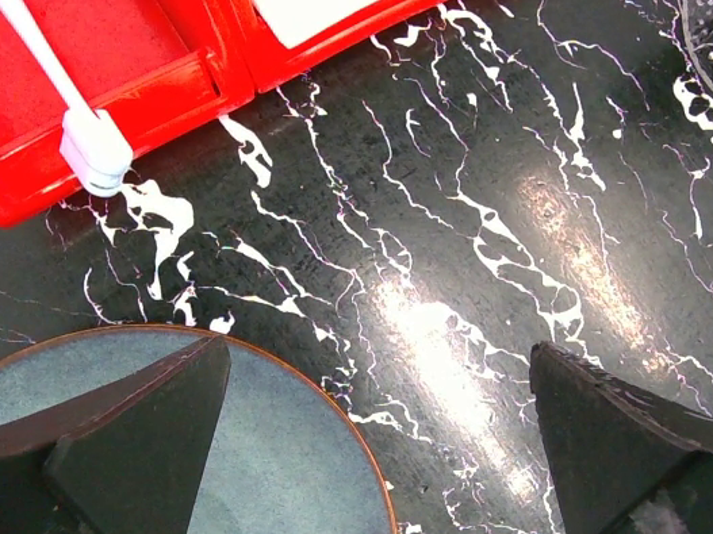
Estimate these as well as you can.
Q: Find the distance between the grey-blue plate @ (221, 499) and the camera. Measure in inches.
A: Along the camera's viewing axis, the grey-blue plate @ (221, 499) is 9.2 inches out.
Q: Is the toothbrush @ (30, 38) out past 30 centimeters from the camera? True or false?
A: False
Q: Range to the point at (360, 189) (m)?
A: The point at (360, 189) appears at a camera distance of 0.273 meters.
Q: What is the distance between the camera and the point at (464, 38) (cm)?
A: From the viewpoint of this photo, the point at (464, 38) is 29.5 centimeters away.
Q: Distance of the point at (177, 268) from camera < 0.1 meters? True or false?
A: False
